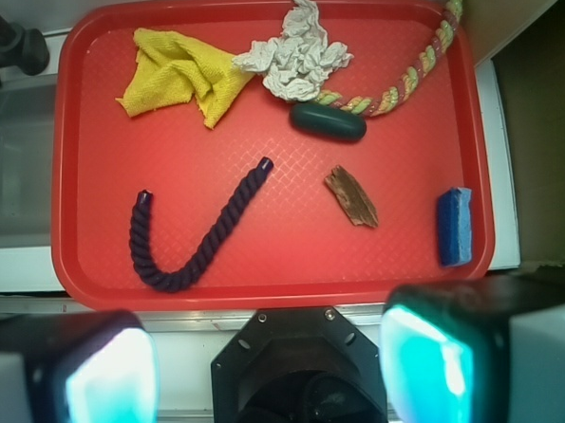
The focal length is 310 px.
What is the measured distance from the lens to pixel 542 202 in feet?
0.914

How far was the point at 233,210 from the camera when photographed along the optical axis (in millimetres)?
280

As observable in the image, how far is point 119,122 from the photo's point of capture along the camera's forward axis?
296 millimetres

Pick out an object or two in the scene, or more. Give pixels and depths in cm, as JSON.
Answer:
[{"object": "red tray", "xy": [97, 282], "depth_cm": 27.6}]

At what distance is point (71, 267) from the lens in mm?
269

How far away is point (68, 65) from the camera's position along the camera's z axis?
0.946 ft

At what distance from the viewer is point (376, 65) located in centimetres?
30.8

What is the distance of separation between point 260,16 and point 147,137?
6.44 inches

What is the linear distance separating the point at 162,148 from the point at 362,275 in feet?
0.727

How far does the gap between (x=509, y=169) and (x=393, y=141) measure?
0.419 ft

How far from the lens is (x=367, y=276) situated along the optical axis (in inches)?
11.28

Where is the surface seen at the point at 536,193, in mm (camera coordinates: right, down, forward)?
(240, -17, 285)

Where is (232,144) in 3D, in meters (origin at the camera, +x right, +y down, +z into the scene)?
(-0.047, -0.064, 0.297)

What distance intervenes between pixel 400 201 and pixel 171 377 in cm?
26.6

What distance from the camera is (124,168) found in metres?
0.291
